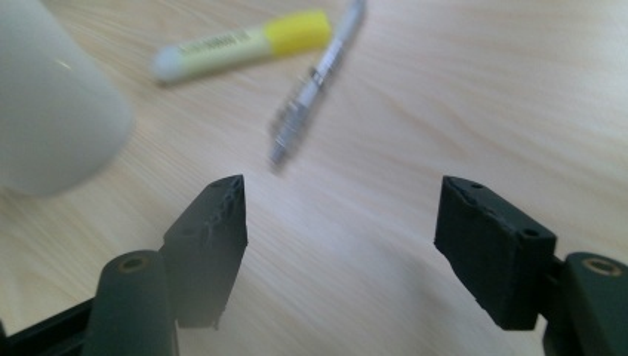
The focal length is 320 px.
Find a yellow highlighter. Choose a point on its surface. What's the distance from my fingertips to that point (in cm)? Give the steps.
Where the fingertips would meet: at (338, 196), depth ~ 11.2 cm
Yellow highlighter: at (295, 33), depth ~ 20.4 cm
Ahead = object depth - fingertip depth = 20.4 - 11.2 = 9.2 cm
Right of the fingertips ~ -2.0 cm
Down from the fingertips ~ -9.8 cm
Straight-line distance = sqrt(ahead**2 + right**2 + down**2) = sqrt(9.2**2 + (-2.0)**2 + (-9.8)**2) = 13.6 cm
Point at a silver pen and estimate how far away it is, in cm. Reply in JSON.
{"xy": [294, 116], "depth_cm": 17.0}
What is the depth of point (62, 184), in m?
0.177
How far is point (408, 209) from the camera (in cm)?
14.4
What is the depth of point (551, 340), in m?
0.066
